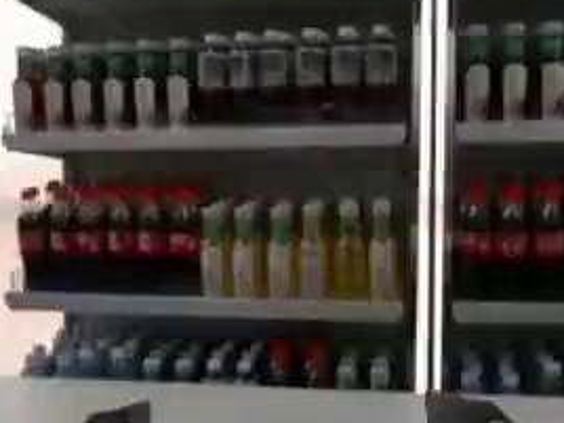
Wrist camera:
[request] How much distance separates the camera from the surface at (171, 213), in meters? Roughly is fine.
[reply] Somewhere near 1.52 meters.
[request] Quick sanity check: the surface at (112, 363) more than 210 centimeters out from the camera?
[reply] nope
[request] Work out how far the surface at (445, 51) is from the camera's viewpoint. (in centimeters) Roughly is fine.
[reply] Looks like 127 centimeters.
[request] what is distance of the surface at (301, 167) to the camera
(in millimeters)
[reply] It's 1787 millimeters away.
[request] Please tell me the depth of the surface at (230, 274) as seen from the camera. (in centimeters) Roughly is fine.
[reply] It's about 149 centimeters away.
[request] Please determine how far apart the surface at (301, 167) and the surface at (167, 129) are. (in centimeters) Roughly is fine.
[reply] Around 40 centimeters, point to point.
